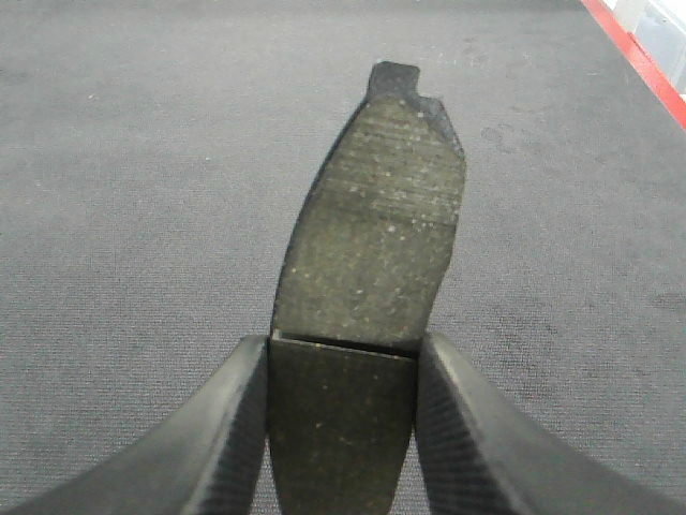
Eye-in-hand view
Can you tell me which is farther away, the spot at [284, 403] or the spot at [567, 256]?
Answer: spot at [567, 256]
i need the depth for the spot at [623, 348]
I need it in m. Round it. Digits only.
Answer: 0.34
Camera distance of the spot at [526, 468] (m)? Round it. Digits only.
Answer: 0.07
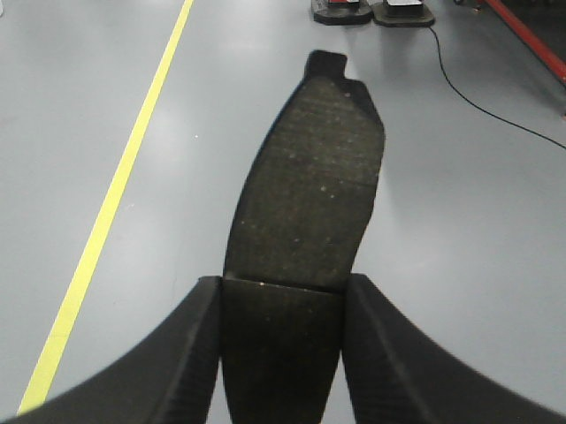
Can you tell me which is farther away, the spot at [173, 228] or the spot at [507, 350]?
Answer: spot at [173, 228]
i need the depth for the spot at [270, 391]
I need it in m. Round it. Digits only.
Answer: 0.13
Camera distance of the spot at [233, 342] (m)? Round it. Digits only.
Answer: 0.12
